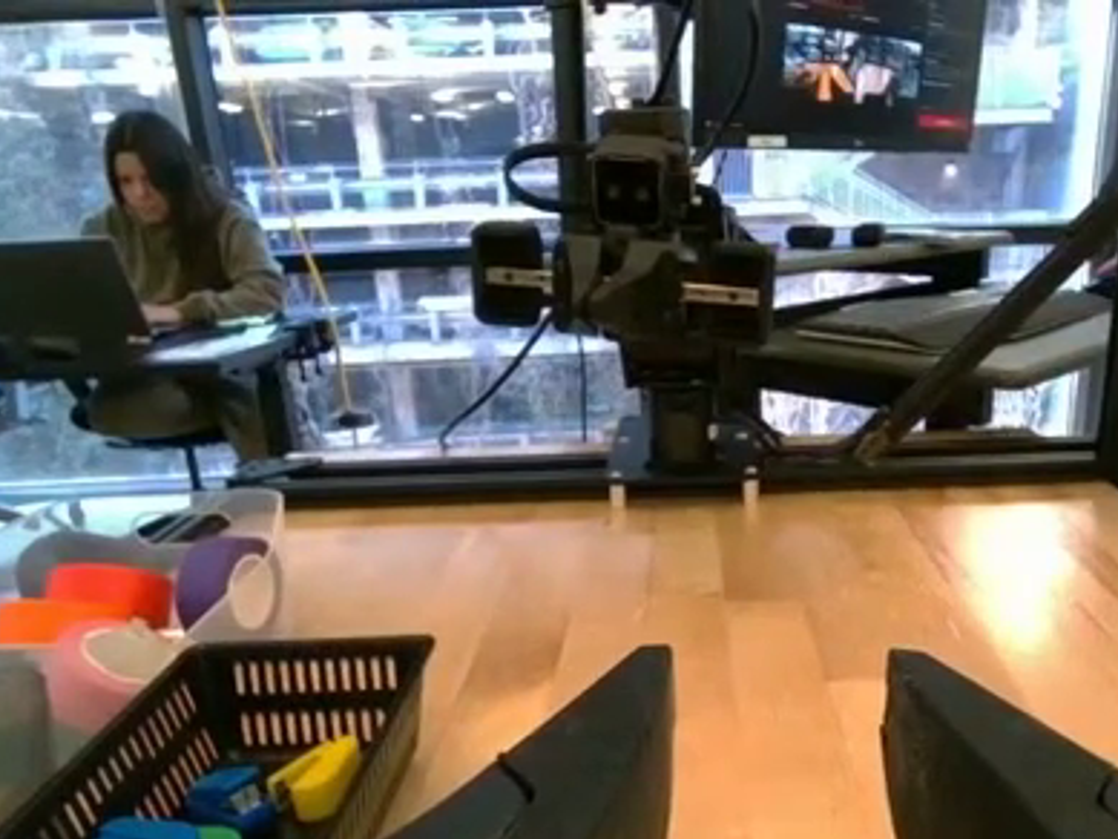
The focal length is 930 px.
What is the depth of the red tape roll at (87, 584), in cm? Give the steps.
Actual size ≈ 6.3 cm
Opposite edges: (53, 572), (170, 604)
Size in the image = √((170 - 53)² + (604 - 572)²) = 121 px
Depth = focal length · actual size / size in the image = 930 · 6.3 / 121 = 48.4 cm
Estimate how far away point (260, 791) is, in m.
0.381
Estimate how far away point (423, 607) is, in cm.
58.1
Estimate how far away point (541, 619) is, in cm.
56.3
